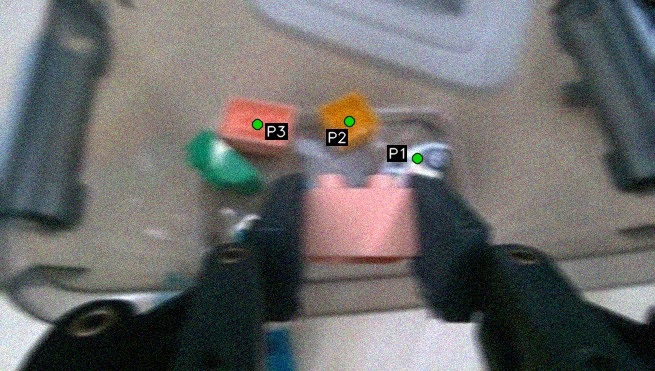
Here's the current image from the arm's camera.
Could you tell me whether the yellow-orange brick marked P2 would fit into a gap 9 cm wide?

yes

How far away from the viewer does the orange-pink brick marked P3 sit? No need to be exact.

23 cm

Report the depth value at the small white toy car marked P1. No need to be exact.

21 cm

